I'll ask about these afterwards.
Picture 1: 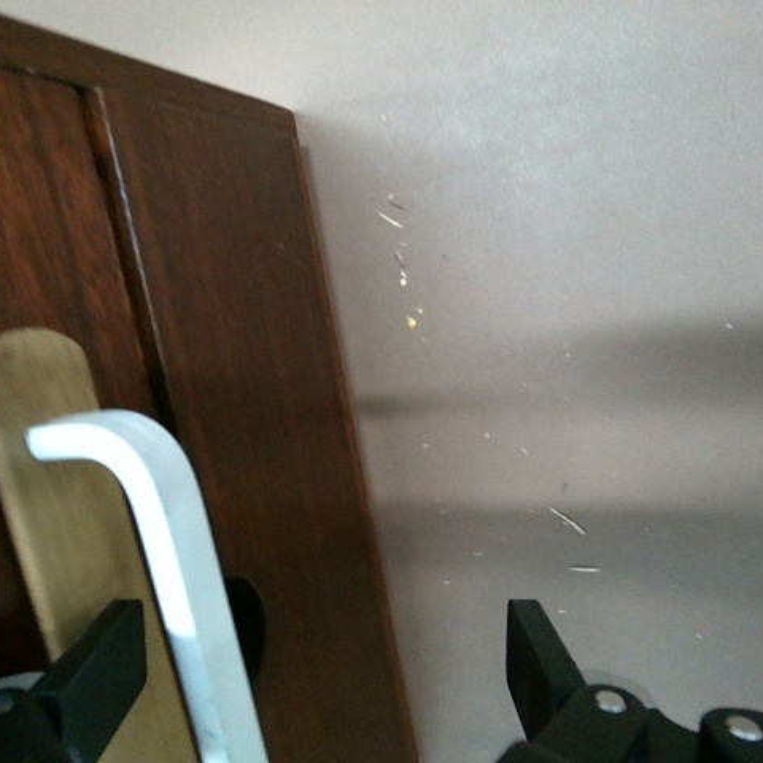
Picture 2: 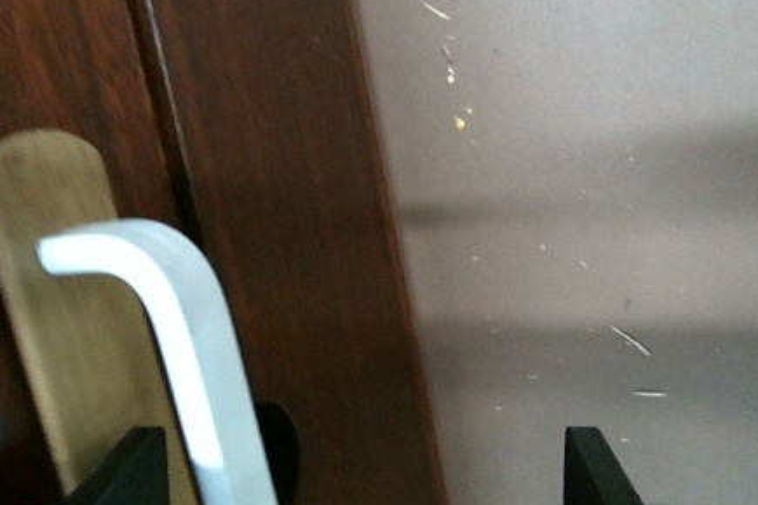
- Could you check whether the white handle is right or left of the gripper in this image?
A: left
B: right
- A
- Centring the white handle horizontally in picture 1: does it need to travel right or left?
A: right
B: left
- A
